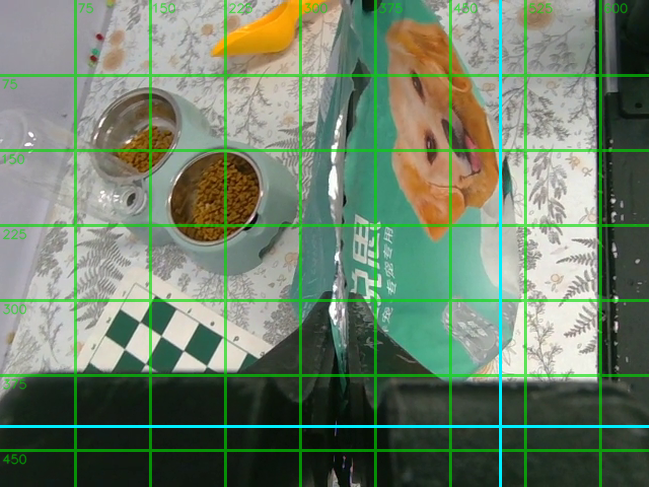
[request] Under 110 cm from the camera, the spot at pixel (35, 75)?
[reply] yes
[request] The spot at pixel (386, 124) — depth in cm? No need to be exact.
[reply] 19 cm
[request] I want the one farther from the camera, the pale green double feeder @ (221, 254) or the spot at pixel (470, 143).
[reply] the pale green double feeder @ (221, 254)
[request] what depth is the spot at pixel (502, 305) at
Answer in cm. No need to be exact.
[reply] 27 cm
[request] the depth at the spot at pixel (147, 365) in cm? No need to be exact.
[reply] 53 cm
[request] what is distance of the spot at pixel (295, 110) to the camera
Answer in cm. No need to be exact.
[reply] 57 cm
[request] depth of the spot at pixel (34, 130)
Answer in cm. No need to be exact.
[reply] 39 cm
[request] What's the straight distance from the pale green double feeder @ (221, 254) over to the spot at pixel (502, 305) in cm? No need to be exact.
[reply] 32 cm
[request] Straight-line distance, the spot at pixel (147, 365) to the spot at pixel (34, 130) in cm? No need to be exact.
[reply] 28 cm
